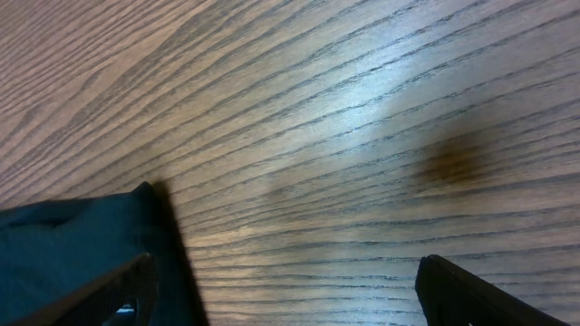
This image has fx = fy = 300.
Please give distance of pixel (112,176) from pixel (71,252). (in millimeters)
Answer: Approximately 63 millimeters
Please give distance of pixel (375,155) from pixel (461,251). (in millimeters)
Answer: Approximately 56 millimeters
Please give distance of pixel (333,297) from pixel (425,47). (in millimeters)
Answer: Approximately 127 millimeters
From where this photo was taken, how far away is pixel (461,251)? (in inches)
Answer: Approximately 5.1 inches
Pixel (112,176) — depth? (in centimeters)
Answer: Approximately 19.9 centimeters
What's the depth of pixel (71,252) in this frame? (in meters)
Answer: Approximately 0.204 meters
